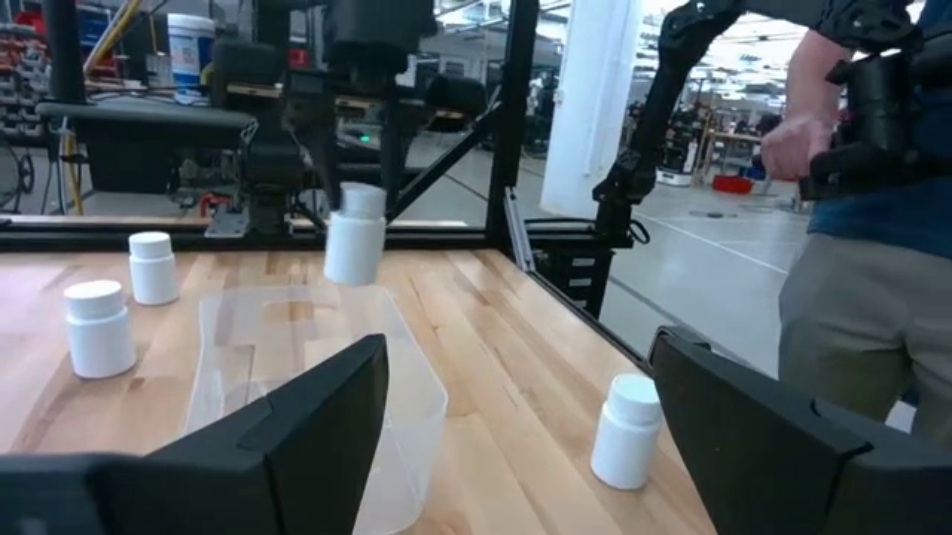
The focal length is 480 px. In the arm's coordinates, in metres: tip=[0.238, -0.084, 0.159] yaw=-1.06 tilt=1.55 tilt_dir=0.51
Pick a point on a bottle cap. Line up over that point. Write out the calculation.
Bottle cap: pixel (632, 394)
Going straight down, the gripper lands: below the image
Error right in the image ≈ 0.093 m
Error up in the image ≈ 0.145 m
Image right, in the arm's axes = (cos(yaw), sin(yaw)) = (cos(-1.06), sin(-1.06)) = (0.489, -0.872)
Image up, in the arm's axes = (-sin(yaw), cos(yaw)) = (0.872, 0.489)
Move = error right × image right + error up × image up = 0.093 × (0.489, -0.872) + 0.145 × (0.872, 0.489) = (0.172, -0.010) m
New position = tip + move = (0.238, -0.084) + (0.172, -0.010) = (0.410, -0.094) m
Length of the move = √(0.172² + (-0.010)²) = 0.172 m
Lined up already (within 0.02 m)? 0.172 ≥ 0.02, so no
